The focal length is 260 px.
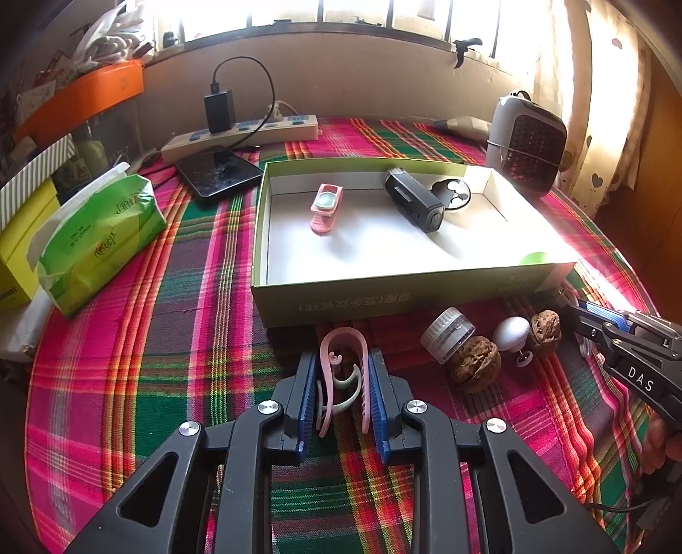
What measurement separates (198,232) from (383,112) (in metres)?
0.484

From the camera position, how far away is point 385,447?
0.215ft

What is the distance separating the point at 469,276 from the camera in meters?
0.136

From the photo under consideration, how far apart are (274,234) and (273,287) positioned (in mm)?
90

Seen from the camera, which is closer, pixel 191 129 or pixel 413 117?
pixel 191 129

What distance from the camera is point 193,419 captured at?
10.8 cm

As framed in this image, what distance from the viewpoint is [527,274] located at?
0.480ft

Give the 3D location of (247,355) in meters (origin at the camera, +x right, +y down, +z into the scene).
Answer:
(-0.051, 0.036, 0.133)

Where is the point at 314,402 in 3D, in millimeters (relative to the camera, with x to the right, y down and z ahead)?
(-11, 46, 101)

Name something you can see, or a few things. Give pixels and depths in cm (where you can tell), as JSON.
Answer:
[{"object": "power strip", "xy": [242, 134], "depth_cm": 31.9}, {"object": "small jar", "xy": [448, 335], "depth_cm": 12.0}, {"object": "green box", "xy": [405, 293], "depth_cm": 13.7}, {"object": "pink clip toy", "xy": [325, 207], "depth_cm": 18.3}, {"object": "phone", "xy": [219, 170], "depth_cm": 25.9}, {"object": "green tissue pack", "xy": [93, 243]}]

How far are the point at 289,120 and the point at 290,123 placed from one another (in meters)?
0.023

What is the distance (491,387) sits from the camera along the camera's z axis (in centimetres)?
12.5

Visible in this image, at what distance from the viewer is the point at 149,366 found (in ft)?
0.401

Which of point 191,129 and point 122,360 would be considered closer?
point 122,360

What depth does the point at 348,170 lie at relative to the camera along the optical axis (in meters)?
0.224

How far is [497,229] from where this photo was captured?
221 millimetres

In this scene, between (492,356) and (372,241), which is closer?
(492,356)

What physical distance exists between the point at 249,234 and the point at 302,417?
0.161 meters
